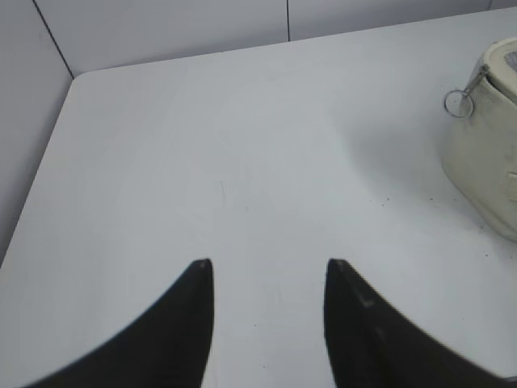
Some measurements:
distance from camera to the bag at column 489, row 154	0.368 m
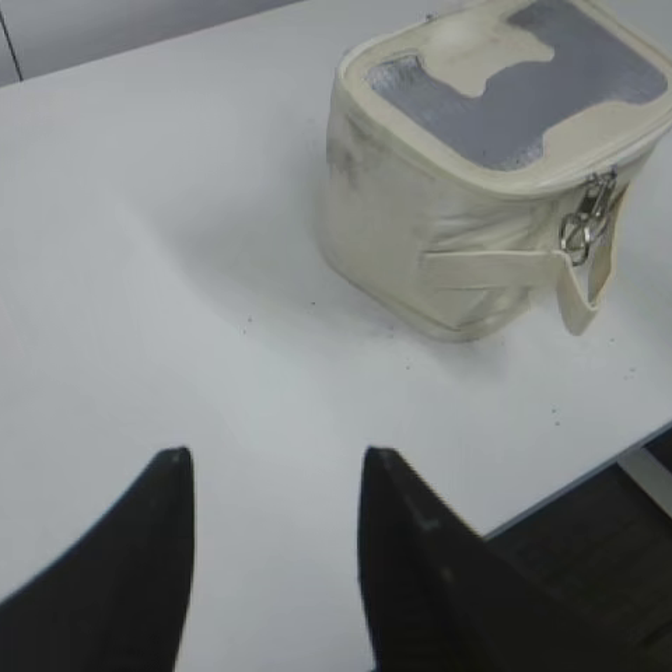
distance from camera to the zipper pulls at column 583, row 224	0.379 m
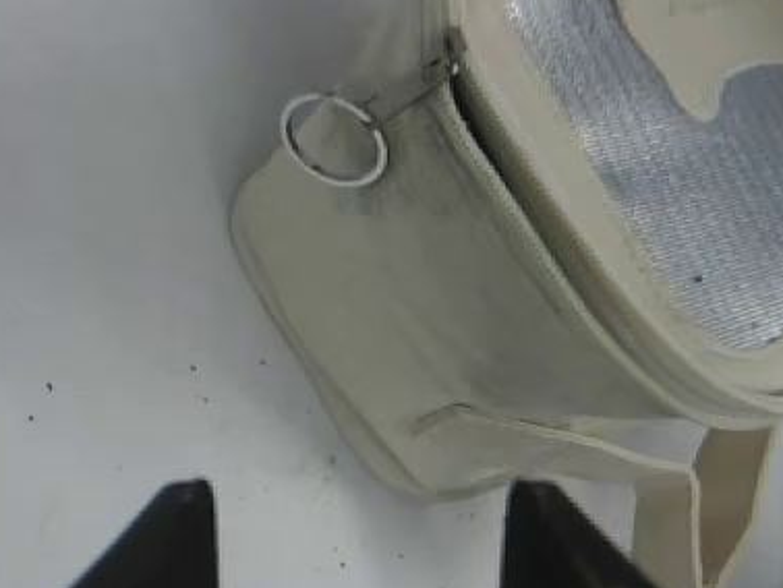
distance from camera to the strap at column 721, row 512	0.313 m
